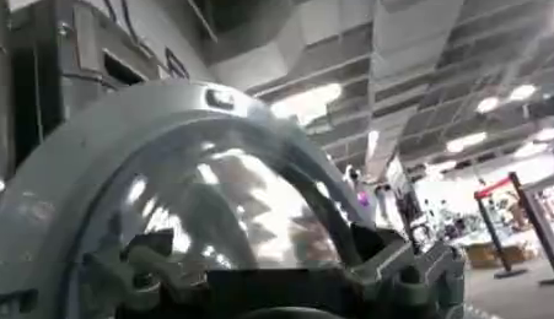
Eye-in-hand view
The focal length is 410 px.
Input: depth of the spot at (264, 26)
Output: It's roughly 5.514 m from the lens.
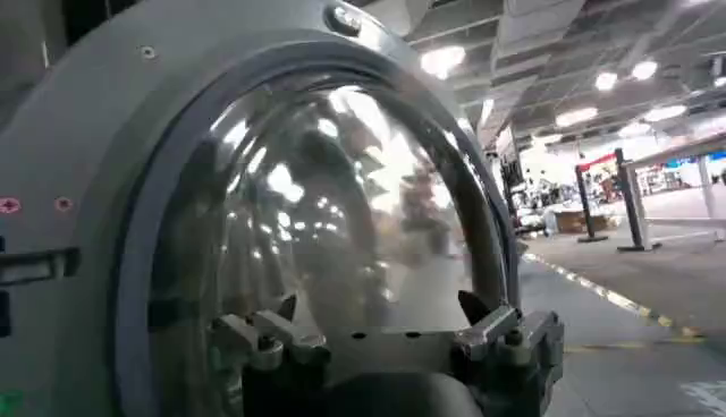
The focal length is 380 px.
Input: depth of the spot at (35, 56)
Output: It's roughly 0.255 m from the lens.
